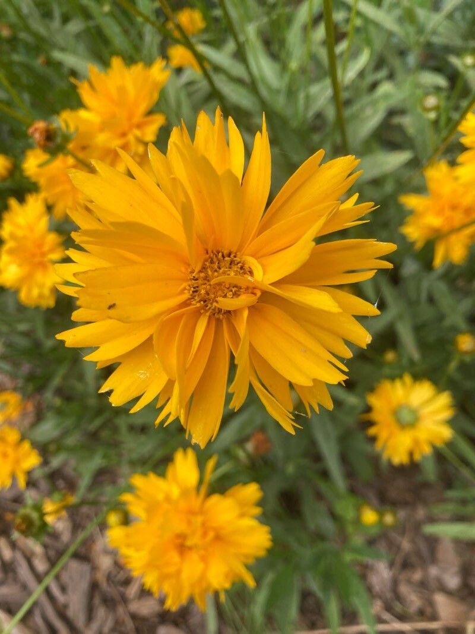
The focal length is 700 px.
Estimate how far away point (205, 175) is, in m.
0.108
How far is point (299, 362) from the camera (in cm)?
11.1
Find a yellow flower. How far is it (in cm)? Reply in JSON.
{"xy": [219, 277], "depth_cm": 11.1}
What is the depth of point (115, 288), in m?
0.111
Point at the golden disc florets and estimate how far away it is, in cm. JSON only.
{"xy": [218, 289], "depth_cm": 12.0}
